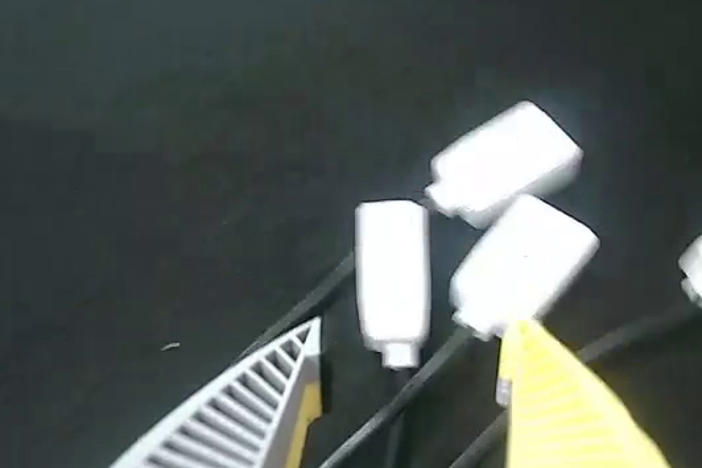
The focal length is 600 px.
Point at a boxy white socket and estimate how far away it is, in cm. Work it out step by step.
Location: (392, 268)
Edge pixels: (393, 201), (393, 368)
Size in pixels = 368 - 201 = 167 px
Physical size ~ 5.8 cm
Depth = focal length * physical size / size in pixels = 600 * 5.8 / 167 = 20.8 cm
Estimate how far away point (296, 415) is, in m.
0.105
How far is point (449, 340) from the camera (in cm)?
21.6
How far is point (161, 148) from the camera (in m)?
0.273
